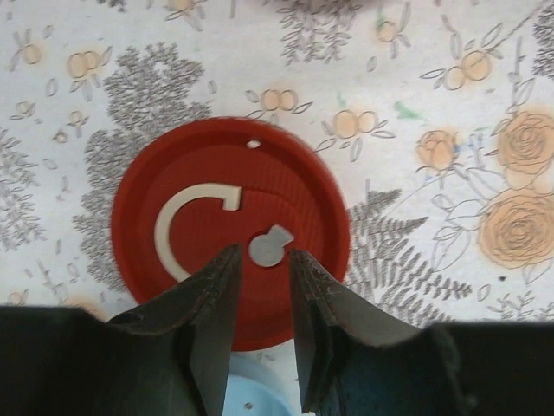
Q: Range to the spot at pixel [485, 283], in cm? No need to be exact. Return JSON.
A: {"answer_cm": 19}
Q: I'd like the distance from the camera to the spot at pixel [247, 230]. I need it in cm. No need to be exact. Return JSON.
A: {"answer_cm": 17}
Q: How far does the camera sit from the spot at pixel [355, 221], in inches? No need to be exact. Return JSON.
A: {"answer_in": 7}
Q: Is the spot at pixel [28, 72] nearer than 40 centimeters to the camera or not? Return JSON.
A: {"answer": true}
